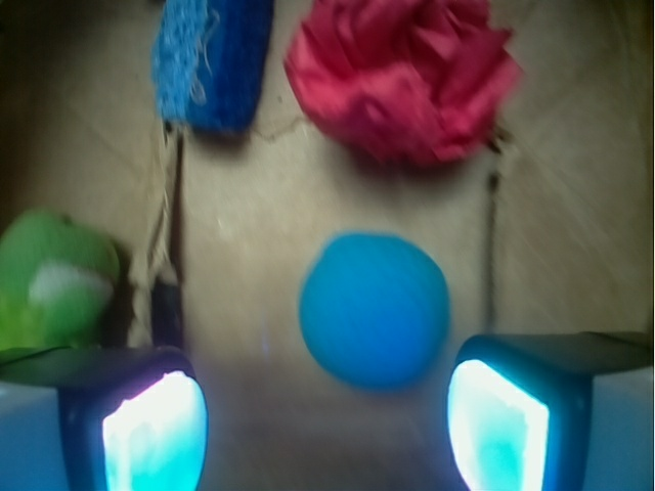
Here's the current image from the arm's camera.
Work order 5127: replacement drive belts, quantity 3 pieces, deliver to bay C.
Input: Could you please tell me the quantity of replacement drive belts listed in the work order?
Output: 3 pieces
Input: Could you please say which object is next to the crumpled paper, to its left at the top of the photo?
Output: The blue sponge-like block
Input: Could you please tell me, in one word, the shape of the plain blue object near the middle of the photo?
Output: Round
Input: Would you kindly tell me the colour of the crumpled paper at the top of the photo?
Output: Pinkish red
Input: What depth would a depth sensor at the camera report for the yellow-green fuzzy ball at pixel (51, 276)? Tell me briefly.
Output: It's roughly 82 millimeters from the lens.
